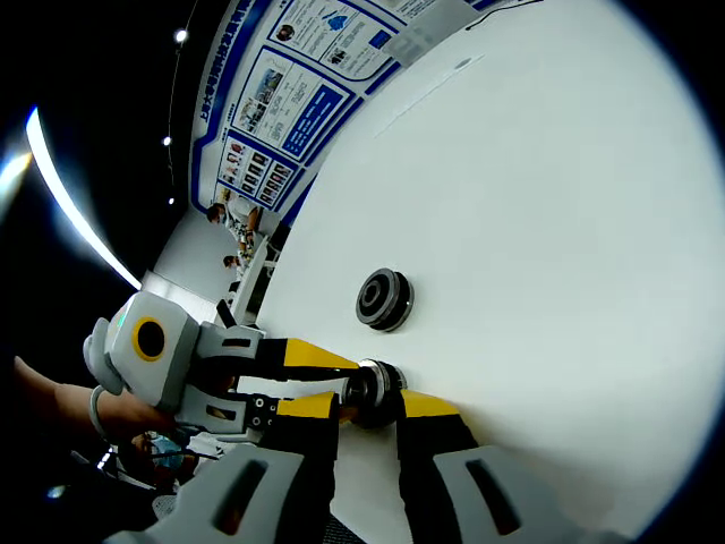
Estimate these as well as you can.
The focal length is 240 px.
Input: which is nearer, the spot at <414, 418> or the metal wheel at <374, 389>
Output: spot at <414, 418>
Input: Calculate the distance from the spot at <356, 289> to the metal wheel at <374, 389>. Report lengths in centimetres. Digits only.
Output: 12.0
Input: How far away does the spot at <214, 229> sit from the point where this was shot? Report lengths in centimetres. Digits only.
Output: 374.6
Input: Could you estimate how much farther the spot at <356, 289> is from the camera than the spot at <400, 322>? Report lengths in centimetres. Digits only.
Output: 7.2
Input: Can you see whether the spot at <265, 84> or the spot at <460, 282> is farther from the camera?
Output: spot at <265, 84>
